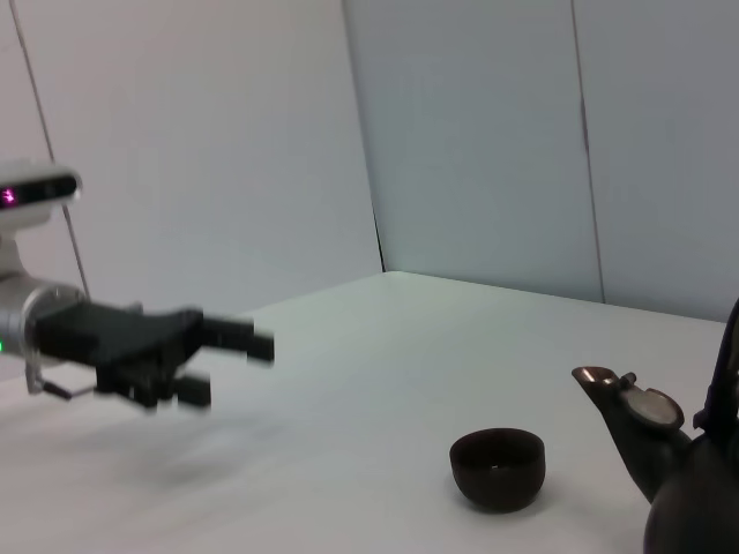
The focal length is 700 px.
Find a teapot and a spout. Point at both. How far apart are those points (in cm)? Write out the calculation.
Teapot: pixel (688, 478), depth ≈ 23.8 cm
Spout: pixel (652, 447), depth ≈ 27.2 cm
Difference in the image plane ≈ 0.3 cm
Depth difference = 27.2 - 23.8 = 3.4 cm
Straight-line distance = sqrt(difference in the image plane^2 + depth difference^2) = sqrt(0.3^2 + 3.4^2) = 3.4 cm
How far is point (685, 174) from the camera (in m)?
0.603
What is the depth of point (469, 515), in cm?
37.6
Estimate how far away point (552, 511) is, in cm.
36.8
